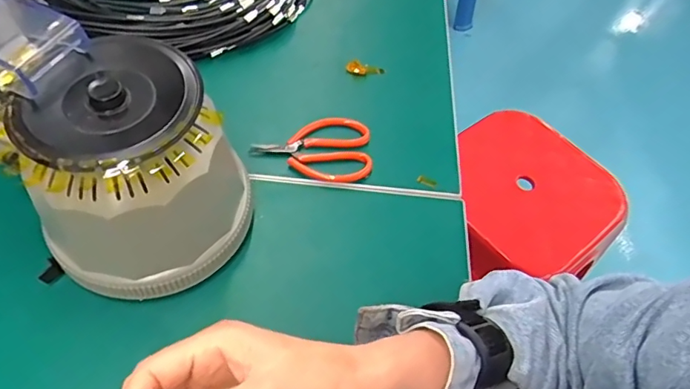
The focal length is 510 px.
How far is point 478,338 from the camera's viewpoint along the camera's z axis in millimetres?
313

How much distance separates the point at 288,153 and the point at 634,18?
2009 mm

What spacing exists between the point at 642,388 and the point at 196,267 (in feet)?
0.994

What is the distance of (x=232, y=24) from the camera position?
0.568m

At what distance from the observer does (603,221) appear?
0.872 metres

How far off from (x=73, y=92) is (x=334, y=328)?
26.9 centimetres

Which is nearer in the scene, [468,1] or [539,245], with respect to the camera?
[539,245]

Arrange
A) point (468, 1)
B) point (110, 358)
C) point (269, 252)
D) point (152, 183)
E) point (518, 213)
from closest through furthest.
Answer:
point (152, 183), point (110, 358), point (269, 252), point (518, 213), point (468, 1)

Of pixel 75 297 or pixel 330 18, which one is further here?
pixel 330 18

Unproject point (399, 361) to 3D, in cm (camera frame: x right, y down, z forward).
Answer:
(3.0, 9.2, 28.1)

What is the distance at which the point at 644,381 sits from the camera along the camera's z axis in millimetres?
269

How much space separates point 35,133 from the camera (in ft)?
1.008

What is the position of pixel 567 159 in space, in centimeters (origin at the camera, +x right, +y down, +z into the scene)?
(38.4, -6.1, 87.8)

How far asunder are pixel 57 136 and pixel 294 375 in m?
0.205

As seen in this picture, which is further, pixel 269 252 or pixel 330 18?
pixel 330 18

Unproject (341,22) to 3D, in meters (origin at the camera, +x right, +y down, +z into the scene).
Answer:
(-0.004, -0.215, 0.637)

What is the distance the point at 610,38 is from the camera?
217.2 cm

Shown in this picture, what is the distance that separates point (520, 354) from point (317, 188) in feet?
0.746

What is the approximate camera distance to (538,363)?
334 millimetres

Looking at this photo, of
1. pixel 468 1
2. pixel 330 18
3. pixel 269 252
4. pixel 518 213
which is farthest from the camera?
pixel 468 1

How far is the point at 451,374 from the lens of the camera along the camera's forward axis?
0.295 m

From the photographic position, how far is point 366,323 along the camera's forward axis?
343 mm

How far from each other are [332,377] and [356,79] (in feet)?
1.301
